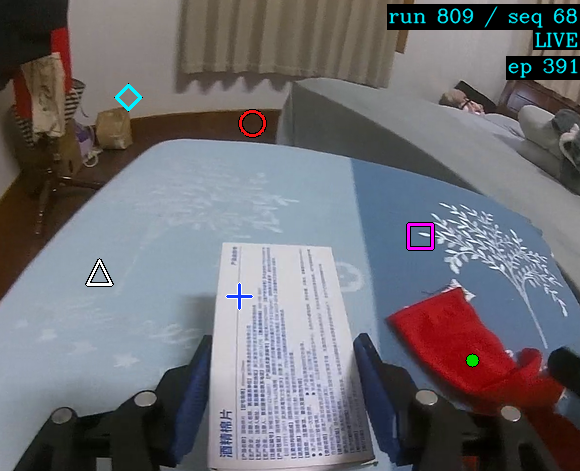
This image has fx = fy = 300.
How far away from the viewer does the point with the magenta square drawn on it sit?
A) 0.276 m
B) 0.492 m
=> A
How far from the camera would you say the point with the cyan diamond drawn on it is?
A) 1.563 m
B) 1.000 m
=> A
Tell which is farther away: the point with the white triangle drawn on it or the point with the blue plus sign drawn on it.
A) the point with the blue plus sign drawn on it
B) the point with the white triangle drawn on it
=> B
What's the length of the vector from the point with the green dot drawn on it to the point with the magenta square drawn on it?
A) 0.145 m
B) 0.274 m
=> A
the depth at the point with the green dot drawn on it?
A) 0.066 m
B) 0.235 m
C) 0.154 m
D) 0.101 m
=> C
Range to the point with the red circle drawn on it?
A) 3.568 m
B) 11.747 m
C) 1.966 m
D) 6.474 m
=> C
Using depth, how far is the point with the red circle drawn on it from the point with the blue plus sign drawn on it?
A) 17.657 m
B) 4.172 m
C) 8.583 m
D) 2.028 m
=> D
